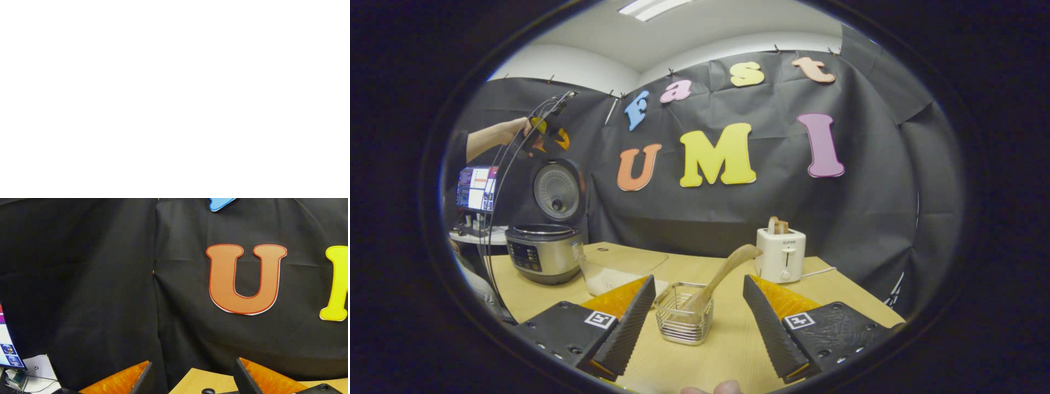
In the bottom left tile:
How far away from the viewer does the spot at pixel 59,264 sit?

approximately 55.3 cm

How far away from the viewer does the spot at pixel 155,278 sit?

approximately 79.8 cm

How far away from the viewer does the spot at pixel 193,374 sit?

approximately 66.7 cm

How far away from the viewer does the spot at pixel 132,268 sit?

approximately 73.8 cm

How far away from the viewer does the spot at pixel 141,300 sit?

approximately 78.9 cm

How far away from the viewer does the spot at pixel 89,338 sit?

approximately 67.9 cm

